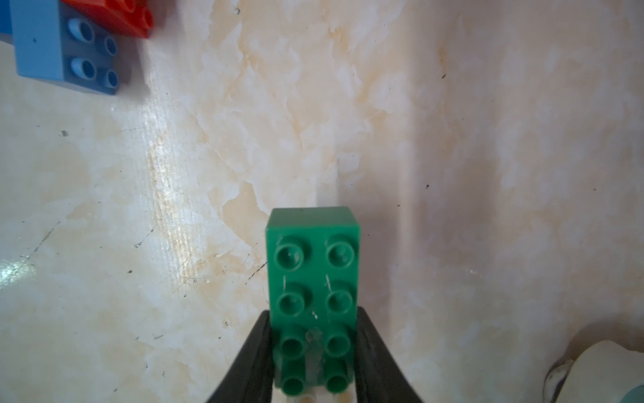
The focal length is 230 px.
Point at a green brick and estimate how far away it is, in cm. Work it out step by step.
Position in the image: (312, 237)
Edges: (269, 302), (356, 299)
Apparent size = sqrt((356 - 269)**2 + (302 - 299)**2) = 87 px
Physical size ~ 3.1 cm
Distance = focal length * physical size / apparent size = 230 * 3.1 / 87 = 8.2 cm
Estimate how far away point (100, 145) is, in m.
0.138
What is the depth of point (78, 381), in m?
0.160
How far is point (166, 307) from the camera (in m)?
0.160
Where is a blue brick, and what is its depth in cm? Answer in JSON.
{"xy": [65, 51], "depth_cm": 10.4}
